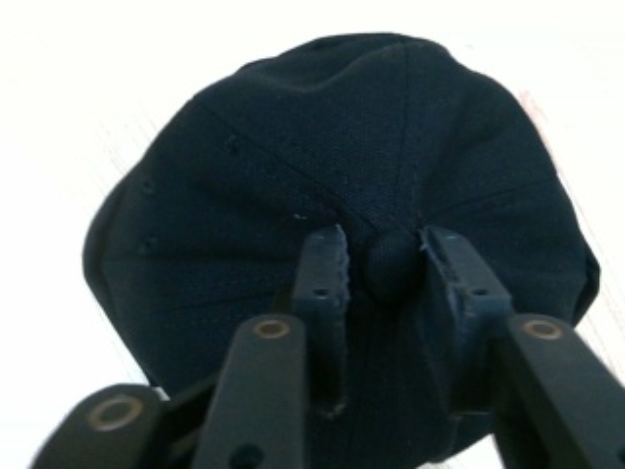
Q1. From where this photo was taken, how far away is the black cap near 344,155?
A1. I'd say 4.7 in.

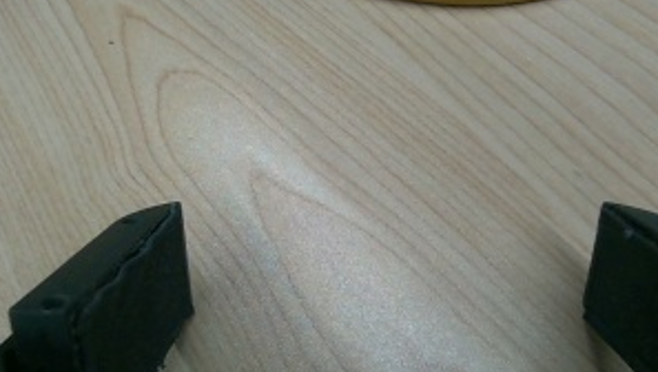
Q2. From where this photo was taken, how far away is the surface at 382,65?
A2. I'd say 5.2 in.

